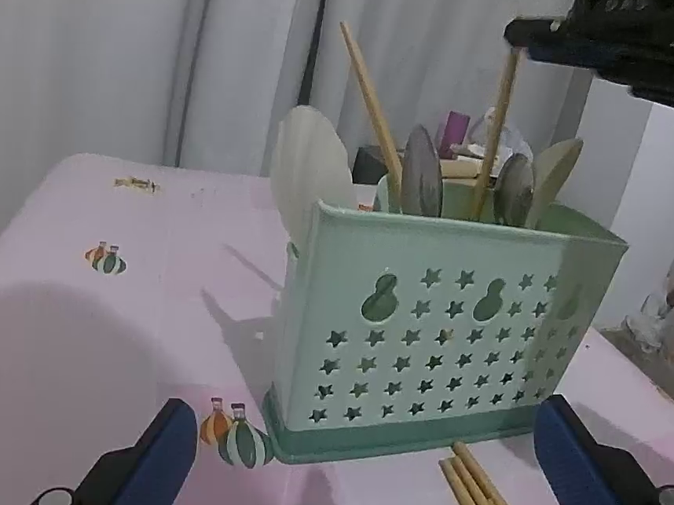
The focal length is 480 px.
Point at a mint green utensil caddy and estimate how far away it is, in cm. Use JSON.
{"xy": [418, 332], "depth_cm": 22.7}
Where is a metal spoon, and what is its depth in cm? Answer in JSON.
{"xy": [423, 169], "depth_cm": 20.4}
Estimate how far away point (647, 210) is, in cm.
140.5
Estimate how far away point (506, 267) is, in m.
0.22
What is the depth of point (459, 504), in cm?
24.1
